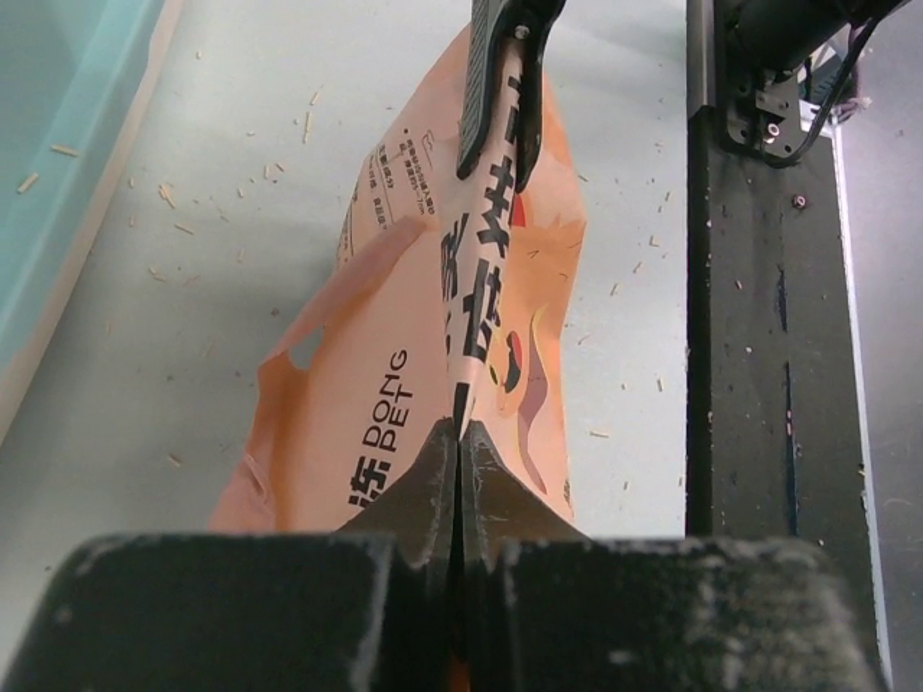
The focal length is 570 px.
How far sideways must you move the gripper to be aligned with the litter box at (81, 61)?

13.3 cm to the left

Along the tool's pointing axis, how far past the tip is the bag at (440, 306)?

2.7 cm

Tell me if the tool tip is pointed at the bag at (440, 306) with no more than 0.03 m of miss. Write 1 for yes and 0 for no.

1

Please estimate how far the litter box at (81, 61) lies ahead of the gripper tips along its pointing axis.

12.2 cm

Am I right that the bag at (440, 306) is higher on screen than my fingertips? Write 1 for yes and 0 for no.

1

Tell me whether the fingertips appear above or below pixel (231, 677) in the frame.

above

